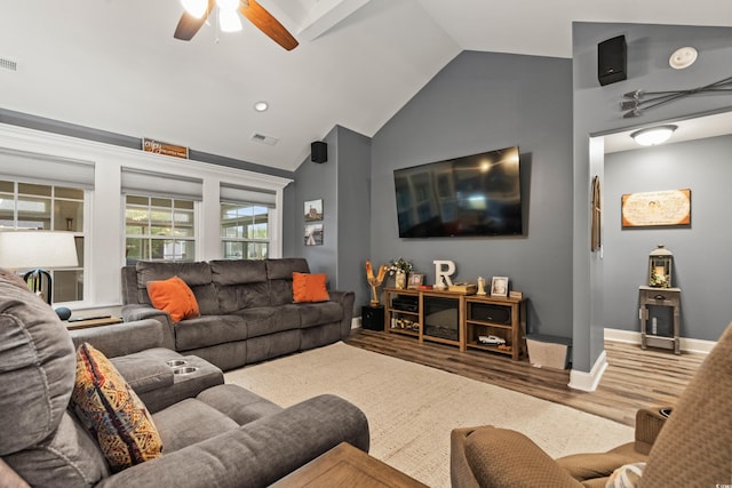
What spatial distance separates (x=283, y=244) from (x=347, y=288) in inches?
52.7

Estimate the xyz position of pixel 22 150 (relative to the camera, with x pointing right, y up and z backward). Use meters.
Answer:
(-3.23, 0.88, -3.24)

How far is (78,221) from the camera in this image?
369 cm

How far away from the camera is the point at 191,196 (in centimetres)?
445

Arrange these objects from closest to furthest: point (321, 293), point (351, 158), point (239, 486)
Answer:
point (239, 486) → point (321, 293) → point (351, 158)

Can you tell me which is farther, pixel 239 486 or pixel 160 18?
pixel 160 18

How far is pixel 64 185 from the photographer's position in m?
3.48

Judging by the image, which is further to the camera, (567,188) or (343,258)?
(343,258)

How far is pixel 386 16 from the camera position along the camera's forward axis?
359 centimetres

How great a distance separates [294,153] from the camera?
526 cm

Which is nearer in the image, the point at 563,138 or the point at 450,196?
the point at 563,138

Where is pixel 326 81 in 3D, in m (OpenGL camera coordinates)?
(-0.49, 2.00, -4.25)

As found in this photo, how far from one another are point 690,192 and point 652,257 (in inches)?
31.5

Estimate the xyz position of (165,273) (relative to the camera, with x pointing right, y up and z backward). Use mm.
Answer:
(-2067, -306, -3551)

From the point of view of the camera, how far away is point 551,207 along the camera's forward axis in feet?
12.3

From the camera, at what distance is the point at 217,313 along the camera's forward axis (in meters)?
3.83

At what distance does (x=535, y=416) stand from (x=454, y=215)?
99.2 inches

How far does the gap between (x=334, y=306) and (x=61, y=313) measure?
2.50 metres

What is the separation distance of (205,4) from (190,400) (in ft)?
7.20

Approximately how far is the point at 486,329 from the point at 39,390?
13.3 feet

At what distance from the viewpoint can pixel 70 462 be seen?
2.59 feet

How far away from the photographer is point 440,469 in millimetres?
1833

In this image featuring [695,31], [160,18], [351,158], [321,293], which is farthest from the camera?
[351,158]
